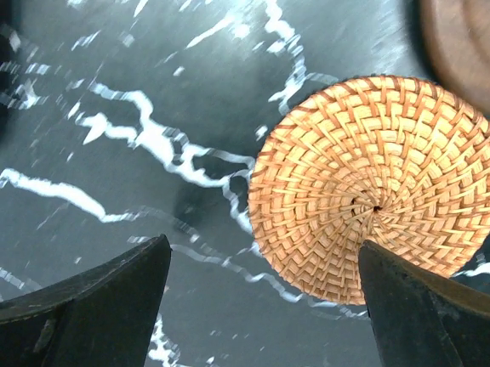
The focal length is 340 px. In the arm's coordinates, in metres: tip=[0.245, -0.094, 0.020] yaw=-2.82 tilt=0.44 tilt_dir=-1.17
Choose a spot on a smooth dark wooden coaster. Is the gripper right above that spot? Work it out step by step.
Smooth dark wooden coaster: pixel (485, 44)
Where the gripper would land: (262, 244)
Gap right in the picture ≈ 0.076 m
Gap up in the picture ≈ 0.083 m
Picture right, in the arm's axes = (cos(yaw), sin(yaw)) = (cos(-2.82), sin(-2.82)) = (-0.949, -0.316)
Picture up, in the arm's axes = (-sin(yaw), cos(yaw)) = (0.316, -0.949)
Move = gap right × picture right + gap up × picture up = 0.076 × (-0.949, -0.316) + 0.083 × (0.316, -0.949) = (-0.046, -0.103) m
New position = tip + move = (0.245, -0.094) + (-0.046, -0.103) = (0.199, -0.197) m
Length of the move = √((-0.046)² + (-0.103)²) = 0.113 m
Lined up (within 0.02 m)? 0.113 ≥ 0.02, so no
